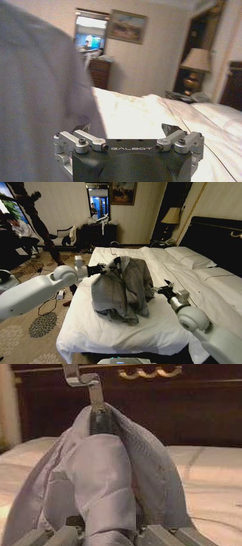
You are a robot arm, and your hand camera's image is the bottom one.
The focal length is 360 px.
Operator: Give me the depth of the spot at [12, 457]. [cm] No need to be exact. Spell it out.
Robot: Two hundred centimetres
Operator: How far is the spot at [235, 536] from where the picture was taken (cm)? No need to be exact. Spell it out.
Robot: One hundred centimetres
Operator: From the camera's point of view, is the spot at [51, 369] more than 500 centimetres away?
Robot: No
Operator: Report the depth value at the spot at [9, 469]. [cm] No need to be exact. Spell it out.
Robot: One hundred seventy-two centimetres
